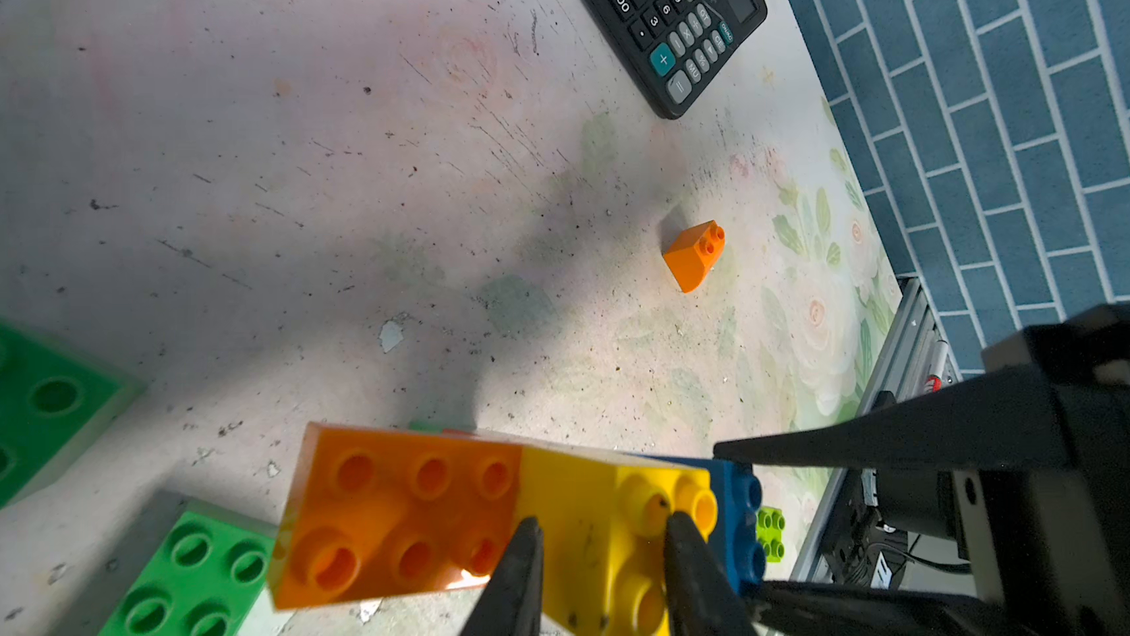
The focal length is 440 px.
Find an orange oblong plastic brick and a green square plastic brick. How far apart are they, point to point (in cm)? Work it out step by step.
Orange oblong plastic brick: at (694, 252), depth ≈ 29.2 cm
Green square plastic brick: at (198, 584), depth ≈ 13.1 cm
Gap in the image plane ≈ 20.5 cm
Depth gap = 29.2 − 13.1 = 16.1 cm
Total distance = √(gap in the image plane² + depth gap²) = √(20.5² + 16.1²) = 26.1 cm
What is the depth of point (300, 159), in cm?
18.2
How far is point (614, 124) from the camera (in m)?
0.296
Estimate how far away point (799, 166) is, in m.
0.450
